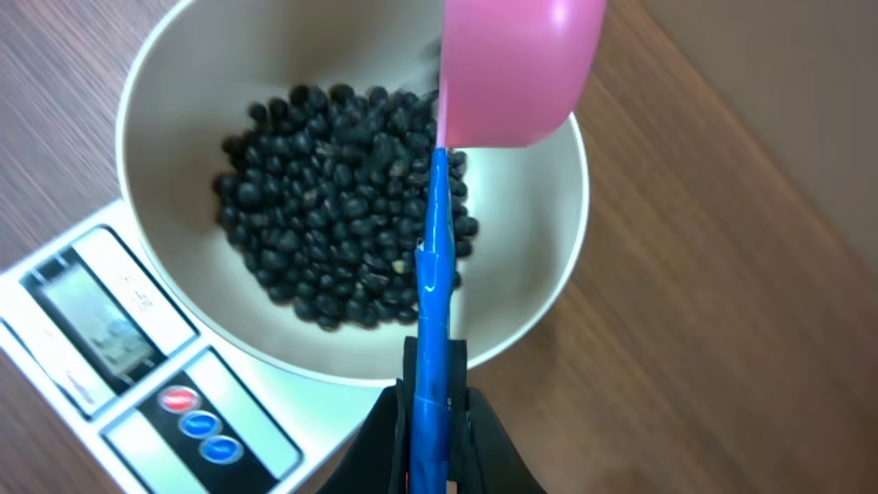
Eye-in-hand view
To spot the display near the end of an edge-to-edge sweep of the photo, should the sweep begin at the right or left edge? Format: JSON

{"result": "right"}

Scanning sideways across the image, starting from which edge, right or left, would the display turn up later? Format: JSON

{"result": "right"}

